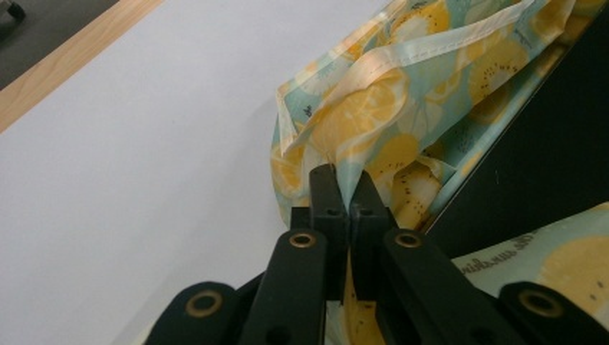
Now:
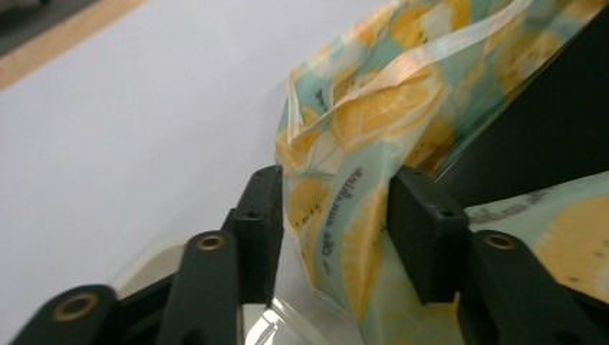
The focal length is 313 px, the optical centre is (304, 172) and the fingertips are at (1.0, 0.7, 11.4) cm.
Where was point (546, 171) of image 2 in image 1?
[532, 220]
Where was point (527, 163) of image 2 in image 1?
[514, 212]
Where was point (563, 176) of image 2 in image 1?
[545, 220]
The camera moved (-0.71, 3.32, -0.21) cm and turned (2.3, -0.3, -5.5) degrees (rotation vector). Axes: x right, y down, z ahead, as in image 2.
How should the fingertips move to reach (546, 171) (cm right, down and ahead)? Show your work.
In image 1: (532, 220)
Lens distortion: small
Corrected for the turn = (532, 220) rotated by (-2.3, 0.3, 5.5) degrees = (530, 255)
Disparity in y = 255 - 171 = 84 px
Pixels from centre = 255 - 172 = 83 px
Depth = (focal length · move down - pixels from centre · move ahead) / disparity = (313 · 3.32 - 83 · (-0.21)) / 84 = (1039.16 - (-17.43)) / 84 = 1056.59 / 84 = 12.6 cm
Right of the camera ≈ 9.9 cm
Down from the camera ≈ 0.0 cm
From the fingertips = (right, down, depth) - fingertips = (9.9, 0.0, 12.6) - (1.0, 0.7, 11.4) = (8.9, -0.7, 1.2) cm
Between the fingers? no
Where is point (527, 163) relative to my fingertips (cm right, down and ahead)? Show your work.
In image 1: (514, 212)
Lens distortion: small
Corrected for the turn = (514, 212) rotated by (-2.3, 0.3, 5.5) degrees = (512, 245)
Disparity in y = 245 - 163 = 82 px
Pixels from centre = 245 - 172 = 73 px
Depth = (focal length · move down - pixels from centre · move ahead) / disparity = (313 · 3.32 - 73 · (-0.21)) / 82 = (1039.16 - (-15.33)) / 82 = 1054.49 / 82 = 12.9 cm
Right of the camera = (x - centre x) · depth / focal length = (527 - 304) · 12.9 / 313 = 9.2 cm
Down from the camera = (y - centre y) · depth / focal length = (163 - 172) · 12.9 / 313 = -0.4 cm
From the fingertips = (right, down, depth) - fingertips = (9.2, -0.4, 12.9) - (1.0, 0.7, 11.4) = (8.2, -1.1, 1.5) cm
Between the fingers? no
